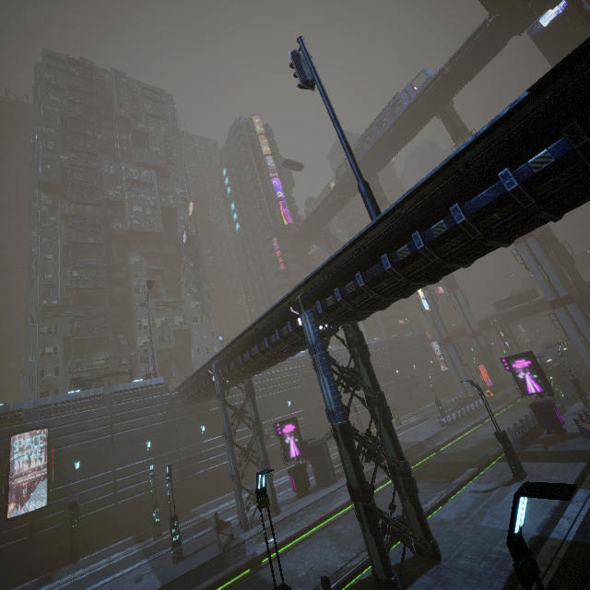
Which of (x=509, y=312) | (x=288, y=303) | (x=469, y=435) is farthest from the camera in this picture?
(x=509, y=312)

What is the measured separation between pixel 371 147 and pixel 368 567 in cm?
5169

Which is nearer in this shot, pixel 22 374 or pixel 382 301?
pixel 382 301

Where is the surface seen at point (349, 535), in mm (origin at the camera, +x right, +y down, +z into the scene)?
(3408, 14920, 18328)

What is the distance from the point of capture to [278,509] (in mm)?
22062

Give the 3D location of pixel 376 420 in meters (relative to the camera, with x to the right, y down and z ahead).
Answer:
(3.92, 6.04, 14.16)

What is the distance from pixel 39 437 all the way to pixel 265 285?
48.8 m

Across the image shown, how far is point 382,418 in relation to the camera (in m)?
13.6

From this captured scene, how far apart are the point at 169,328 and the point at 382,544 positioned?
47155 millimetres

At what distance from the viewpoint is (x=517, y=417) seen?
3400cm

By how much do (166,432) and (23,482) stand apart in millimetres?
11560

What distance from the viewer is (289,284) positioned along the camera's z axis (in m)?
67.0

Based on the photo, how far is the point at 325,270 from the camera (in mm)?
12664

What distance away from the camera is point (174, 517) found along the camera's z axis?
64.2 ft

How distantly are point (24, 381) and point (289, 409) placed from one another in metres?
36.8

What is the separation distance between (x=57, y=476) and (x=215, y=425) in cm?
1462

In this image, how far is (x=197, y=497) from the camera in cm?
3117

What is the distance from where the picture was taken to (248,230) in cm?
7175

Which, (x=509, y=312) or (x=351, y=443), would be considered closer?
(x=351, y=443)

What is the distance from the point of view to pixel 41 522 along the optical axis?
24656mm

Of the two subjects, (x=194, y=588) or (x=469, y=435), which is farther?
(x=469, y=435)

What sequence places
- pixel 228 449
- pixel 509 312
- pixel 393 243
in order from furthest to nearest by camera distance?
pixel 509 312
pixel 228 449
pixel 393 243

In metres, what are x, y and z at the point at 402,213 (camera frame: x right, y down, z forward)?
(3.45, -2.62, 9.48)
